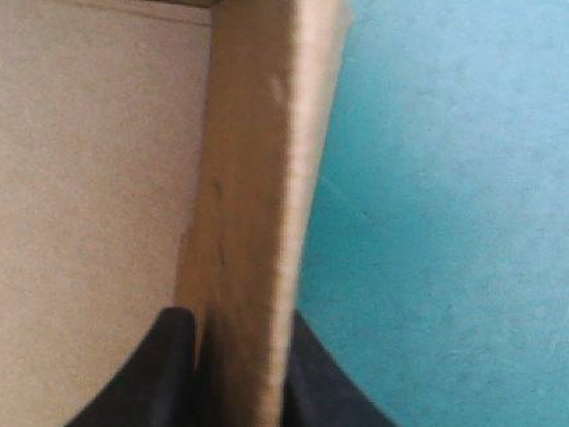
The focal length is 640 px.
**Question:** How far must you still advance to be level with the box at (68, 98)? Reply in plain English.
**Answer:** 5.9 cm.

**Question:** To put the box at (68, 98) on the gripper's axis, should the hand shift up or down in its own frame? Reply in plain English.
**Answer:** Go up.

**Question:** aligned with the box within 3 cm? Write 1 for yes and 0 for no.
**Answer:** 0

